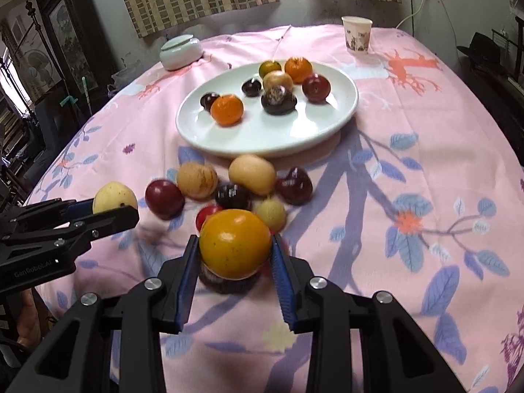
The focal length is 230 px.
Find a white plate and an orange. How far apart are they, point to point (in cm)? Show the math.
White plate: pixel (262, 133), depth ~ 27.5 cm
Orange: pixel (234, 239), depth ~ 10.0 cm
Gap across the image ~ 9.4 cm
Depth gap = 27.5 - 10.0 = 17.5 cm
Distance = sqrt(gap across the image**2 + depth gap**2) = sqrt(9.4**2 + 17.5**2) = 19.9 cm
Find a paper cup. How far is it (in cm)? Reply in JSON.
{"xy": [356, 28], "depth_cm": 34.6}
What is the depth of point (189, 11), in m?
1.02
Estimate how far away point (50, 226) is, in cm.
14.4
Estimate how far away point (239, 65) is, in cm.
47.4
